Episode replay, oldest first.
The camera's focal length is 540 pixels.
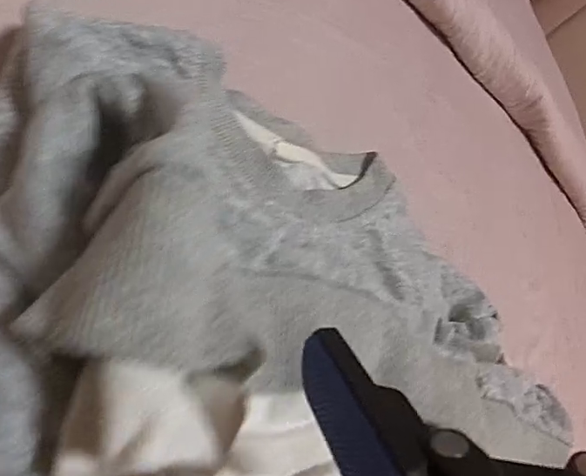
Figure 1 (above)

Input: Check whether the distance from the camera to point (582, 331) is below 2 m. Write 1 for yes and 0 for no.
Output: 1
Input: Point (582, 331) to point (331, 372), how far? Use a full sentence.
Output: Measured point to point, point (582, 331) and point (331, 372) are 0.793 m apart.
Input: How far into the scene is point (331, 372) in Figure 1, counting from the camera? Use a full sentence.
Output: Along the camera's viewing axis, point (331, 372) in Figure 1 is 0.103 m out.
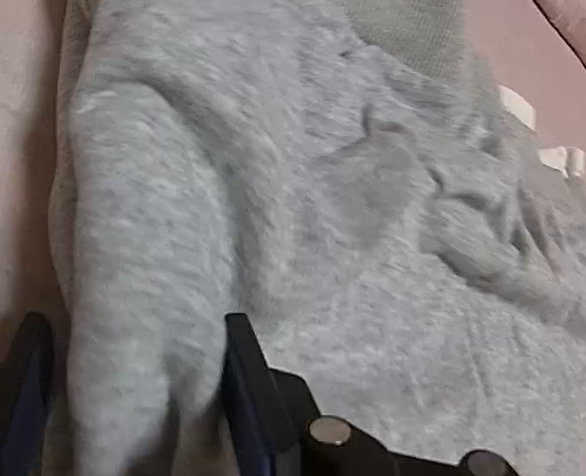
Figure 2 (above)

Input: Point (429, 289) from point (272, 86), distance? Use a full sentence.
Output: Measured point to point, point (429, 289) and point (272, 86) are 0.095 m apart.
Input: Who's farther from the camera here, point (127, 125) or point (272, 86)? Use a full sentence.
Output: Between point (127, 125) and point (272, 86), the more distant from the lens is point (272, 86).
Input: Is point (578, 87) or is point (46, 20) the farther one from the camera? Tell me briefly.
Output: For point (578, 87) versus point (46, 20), the deeper object is point (578, 87).
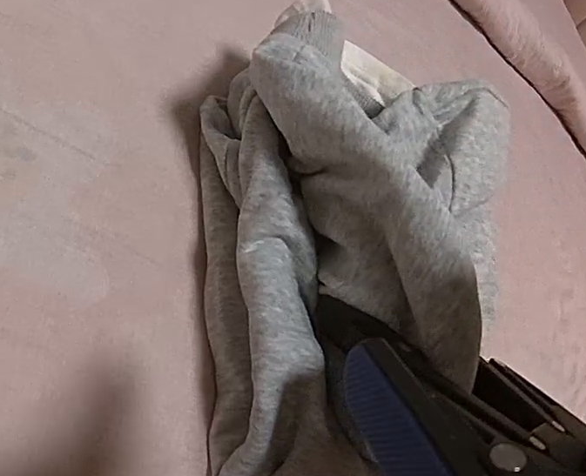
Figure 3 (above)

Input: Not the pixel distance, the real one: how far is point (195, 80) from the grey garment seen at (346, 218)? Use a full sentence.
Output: Measured in 3D, the distance from point (195, 80) to the grey garment seen at (346, 218) is 0.122 m.
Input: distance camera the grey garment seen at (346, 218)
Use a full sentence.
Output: The distance between the lens and the grey garment seen at (346, 218) is 0.218 m.
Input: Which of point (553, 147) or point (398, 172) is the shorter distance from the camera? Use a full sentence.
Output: Of the two, point (553, 147) and point (398, 172), the one nearest the camera is point (398, 172).
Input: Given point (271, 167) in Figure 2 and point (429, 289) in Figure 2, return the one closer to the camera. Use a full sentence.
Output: Point (271, 167) in Figure 2 and point (429, 289) in Figure 2 differ in depth, and the closer of them is point (271, 167) in Figure 2.
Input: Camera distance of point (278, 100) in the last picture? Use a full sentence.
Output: Point (278, 100) in the last picture has a depth from the camera of 0.215 m.
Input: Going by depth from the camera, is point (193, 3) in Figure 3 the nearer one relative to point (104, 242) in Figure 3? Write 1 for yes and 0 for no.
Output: 0
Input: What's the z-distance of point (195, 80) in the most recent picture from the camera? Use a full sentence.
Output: In camera coordinates, point (195, 80) in the most recent picture has a depth of 0.277 m.
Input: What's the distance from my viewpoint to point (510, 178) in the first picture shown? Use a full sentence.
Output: From the lens, point (510, 178) in the first picture shown is about 0.659 m away.
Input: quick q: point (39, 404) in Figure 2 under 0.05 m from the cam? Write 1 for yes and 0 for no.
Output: 0
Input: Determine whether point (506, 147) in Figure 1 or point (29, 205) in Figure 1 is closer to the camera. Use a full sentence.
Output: Checking point (506, 147) in Figure 1 against point (29, 205) in Figure 1, the one with less depth is point (29, 205) in Figure 1.
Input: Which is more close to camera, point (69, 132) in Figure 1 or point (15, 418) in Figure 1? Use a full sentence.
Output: Looking at point (69, 132) in Figure 1 and point (15, 418) in Figure 1, the camera sits closer to point (15, 418) in Figure 1.
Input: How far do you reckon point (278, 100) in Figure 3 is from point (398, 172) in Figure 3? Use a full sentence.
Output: The 3D distance between point (278, 100) in Figure 3 and point (398, 172) in Figure 3 comes to 0.057 m.
